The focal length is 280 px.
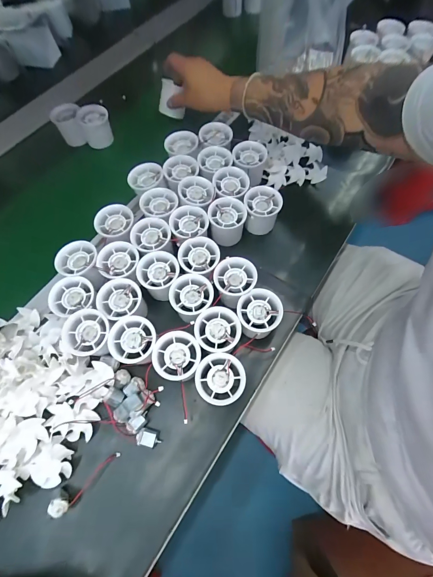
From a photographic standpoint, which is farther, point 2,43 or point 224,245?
point 2,43

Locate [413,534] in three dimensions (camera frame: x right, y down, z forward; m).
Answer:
(0.258, 0.323, 0.372)

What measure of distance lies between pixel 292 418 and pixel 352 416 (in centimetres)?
8.6

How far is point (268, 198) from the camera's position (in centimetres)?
43.4

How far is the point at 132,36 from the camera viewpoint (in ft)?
2.152

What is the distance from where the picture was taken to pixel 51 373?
1.124 feet

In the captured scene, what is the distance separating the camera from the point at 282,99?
16.31 inches

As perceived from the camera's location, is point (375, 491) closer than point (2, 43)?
Yes

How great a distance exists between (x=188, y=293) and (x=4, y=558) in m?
0.352

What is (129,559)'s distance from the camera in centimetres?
31.0

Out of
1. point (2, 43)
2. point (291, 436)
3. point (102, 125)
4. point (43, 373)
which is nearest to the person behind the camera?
point (43, 373)

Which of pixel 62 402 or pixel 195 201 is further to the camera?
pixel 195 201

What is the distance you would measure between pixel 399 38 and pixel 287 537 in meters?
1.325

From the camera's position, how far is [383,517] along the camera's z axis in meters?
0.384

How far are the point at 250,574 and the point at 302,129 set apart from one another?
1.148 meters

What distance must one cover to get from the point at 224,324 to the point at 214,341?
25mm

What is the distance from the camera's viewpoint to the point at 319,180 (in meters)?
0.494

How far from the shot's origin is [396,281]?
1.728ft

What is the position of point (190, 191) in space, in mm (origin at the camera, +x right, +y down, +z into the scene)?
(-40, -148, 433)

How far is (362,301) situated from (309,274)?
12.0 centimetres

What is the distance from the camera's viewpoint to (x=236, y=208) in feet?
1.399

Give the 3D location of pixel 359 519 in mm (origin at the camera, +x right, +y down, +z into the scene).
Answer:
(221, 359, 439)

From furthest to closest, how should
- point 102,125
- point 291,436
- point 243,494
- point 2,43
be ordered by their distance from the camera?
point 243,494
point 2,43
point 102,125
point 291,436
